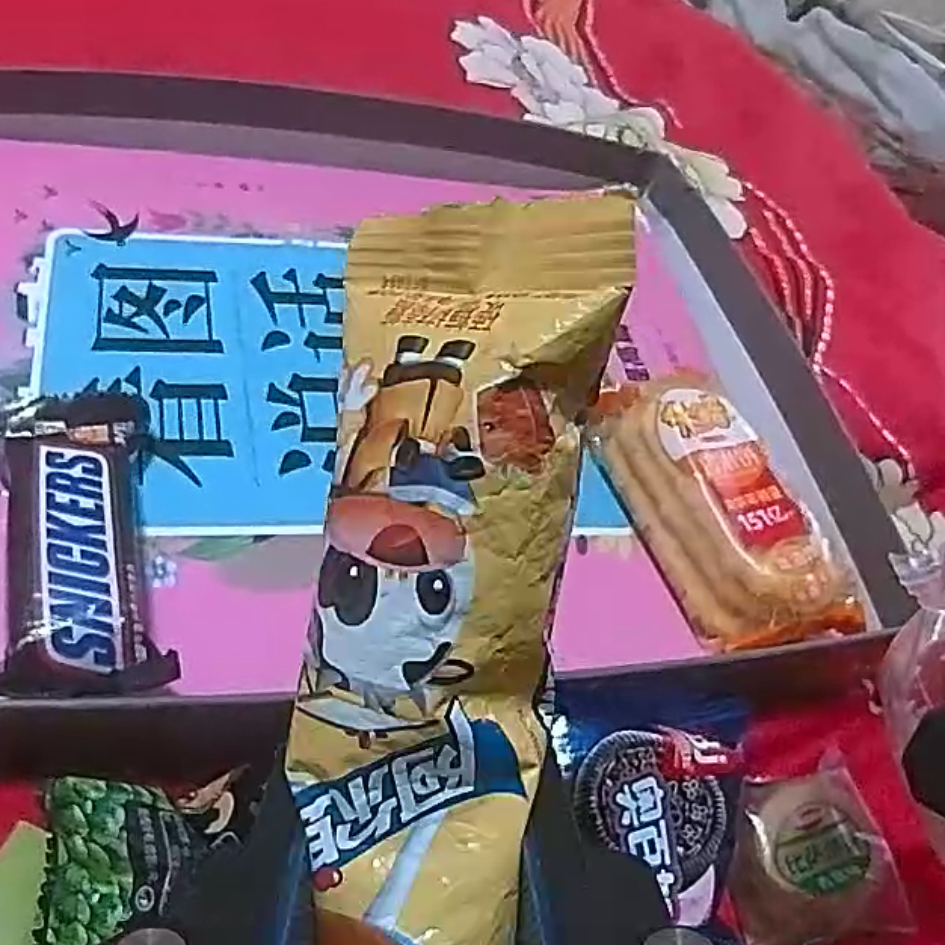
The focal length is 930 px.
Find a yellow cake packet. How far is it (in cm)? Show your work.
Pixel: (482, 314)
Opposite edges: (310, 634), (544, 663)
Apparent size = √((544 - 310)² + (663 - 634)²) = 236 px
Real size ≈ 2.5 cm
Depth = focal length × real size / apparent size = 930 × 2.5 / 236 = 9.9 cm
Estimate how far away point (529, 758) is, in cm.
10.0
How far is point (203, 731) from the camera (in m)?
0.170
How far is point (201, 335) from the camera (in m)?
0.257
